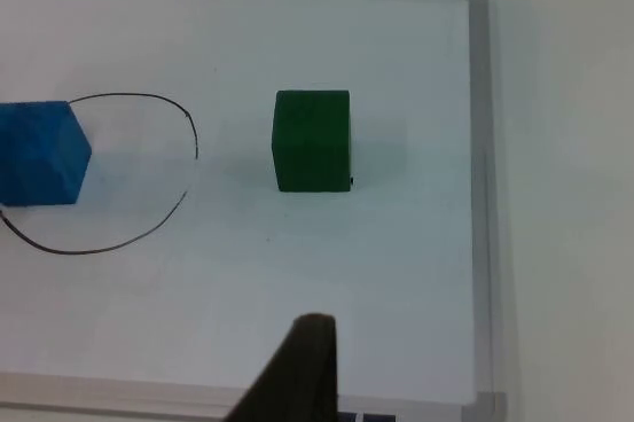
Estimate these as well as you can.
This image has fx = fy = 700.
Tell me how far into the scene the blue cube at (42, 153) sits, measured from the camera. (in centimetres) 43.1 centimetres
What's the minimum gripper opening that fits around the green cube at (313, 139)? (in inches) 1.9 inches
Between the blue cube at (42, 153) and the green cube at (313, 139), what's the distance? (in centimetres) 16.5 centimetres
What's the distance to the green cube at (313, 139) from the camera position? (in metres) 0.431 metres
